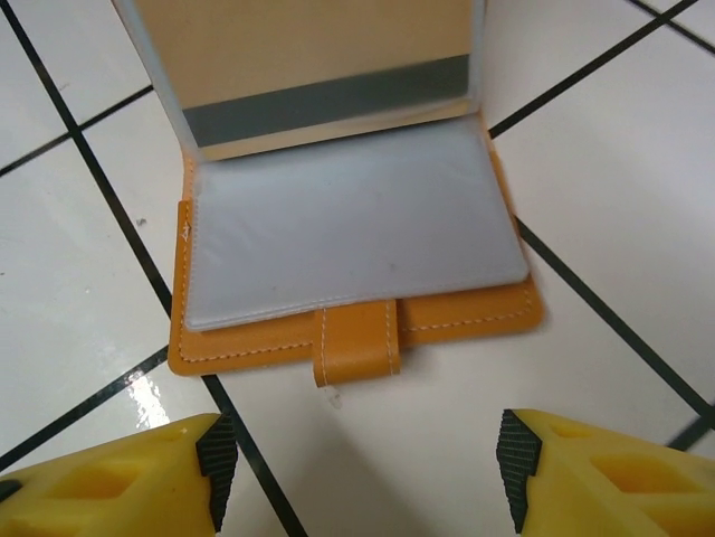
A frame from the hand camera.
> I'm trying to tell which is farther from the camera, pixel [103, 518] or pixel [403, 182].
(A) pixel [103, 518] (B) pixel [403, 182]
B
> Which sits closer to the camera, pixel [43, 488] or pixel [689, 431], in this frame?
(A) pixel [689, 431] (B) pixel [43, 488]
B
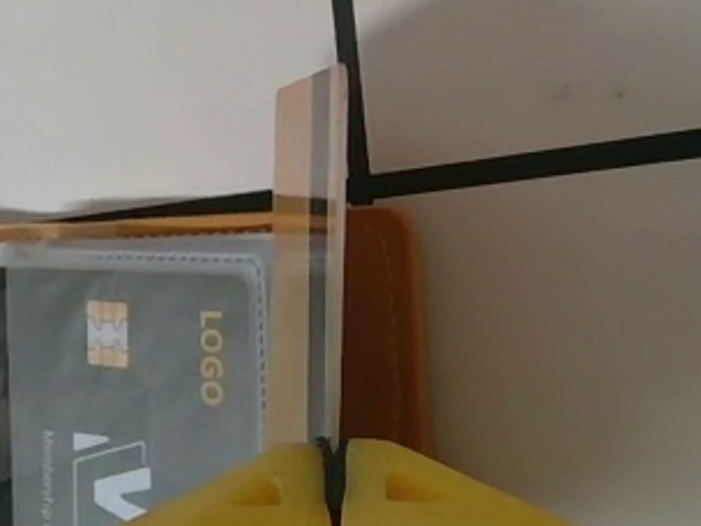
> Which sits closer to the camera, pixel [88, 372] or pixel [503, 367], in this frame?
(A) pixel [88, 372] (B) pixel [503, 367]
B
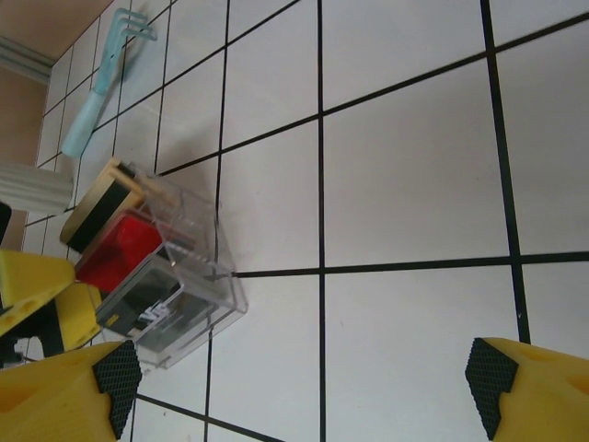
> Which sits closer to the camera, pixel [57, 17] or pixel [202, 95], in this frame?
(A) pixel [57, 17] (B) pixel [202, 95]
B
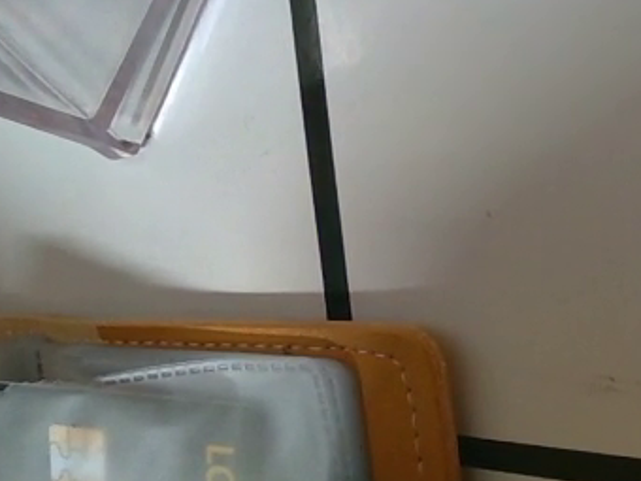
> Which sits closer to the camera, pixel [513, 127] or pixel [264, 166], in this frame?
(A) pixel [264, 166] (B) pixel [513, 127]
B
